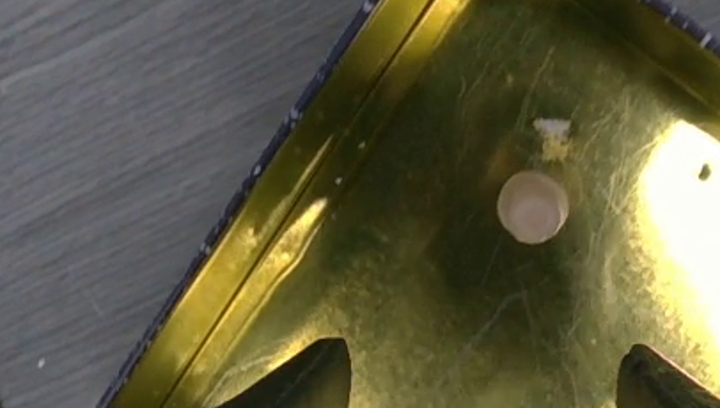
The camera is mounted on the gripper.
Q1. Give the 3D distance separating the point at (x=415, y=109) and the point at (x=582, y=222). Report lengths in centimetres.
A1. 4.8

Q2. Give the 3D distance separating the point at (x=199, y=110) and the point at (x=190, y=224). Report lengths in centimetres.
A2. 2.8

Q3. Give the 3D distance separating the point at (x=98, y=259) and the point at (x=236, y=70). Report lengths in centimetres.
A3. 6.1

